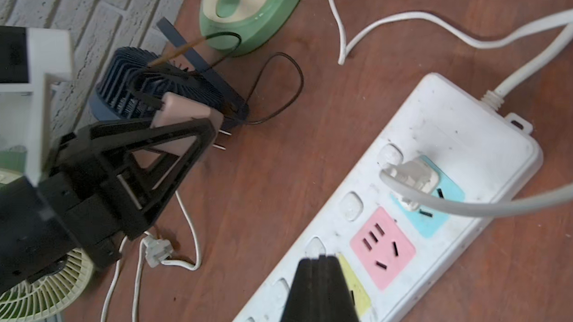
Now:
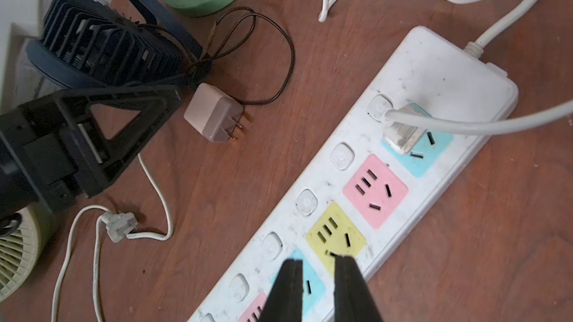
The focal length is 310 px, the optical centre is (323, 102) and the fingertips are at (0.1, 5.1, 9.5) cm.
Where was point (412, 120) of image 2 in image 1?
[420, 176]
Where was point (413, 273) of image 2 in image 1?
out of view
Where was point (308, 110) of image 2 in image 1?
[326, 152]
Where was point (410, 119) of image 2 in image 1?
[418, 174]
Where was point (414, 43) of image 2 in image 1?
[427, 91]
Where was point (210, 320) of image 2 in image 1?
out of view
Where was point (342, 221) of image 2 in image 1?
[348, 276]
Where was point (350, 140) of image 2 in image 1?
[359, 189]
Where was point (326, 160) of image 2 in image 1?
[335, 208]
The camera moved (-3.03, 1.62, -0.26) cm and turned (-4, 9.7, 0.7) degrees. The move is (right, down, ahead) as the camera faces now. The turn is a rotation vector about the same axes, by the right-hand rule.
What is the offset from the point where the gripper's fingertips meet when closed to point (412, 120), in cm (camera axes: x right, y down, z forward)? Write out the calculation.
Same point in image 1: (420, 176)
Lens distortion: small
Corrected for the turn = (420, 176) rotated by (4, -9.7, -0.7) degrees = (365, 150)
Shift in x = 365 - 412 = -47 px
Pixels from centre = 365 - 323 = 42 px
Depth = (focal length × move right - pixels from centre × move ahead) / shift = (310 × (-3.03) - 42 × (-0.26)) / (-47) = (-939.3 - (-10.92)) / (-47) = -928.38 / (-47) = 19.8 cm
Right of the camera ≈ 5.7 cm
Down from the camera ≈ 1.0 cm
Offset = (right, down, depth) - fingertips = (5.7, 1.0, 19.8) - (0.1, 5.1, 9.5) = (5.6, -4.1, 10.3) cm
Would the fingertips close on that exact spot? no
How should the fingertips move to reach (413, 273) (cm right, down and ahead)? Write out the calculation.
Same point in image 1: out of view, so can't triangulate
Estimated depth ≈ 21.2 cm
Right of the camera ≈ 6.2 cm
Down from the camera ≈ 10.9 cm
Offset = (right, down, depth) - fingertips = (6.2, 10.9, 21.2) - (0.1, 5.1, 9.5) = (6.1, 5.8, 11.7) cm
Would the fingertips close on that exact spot? no
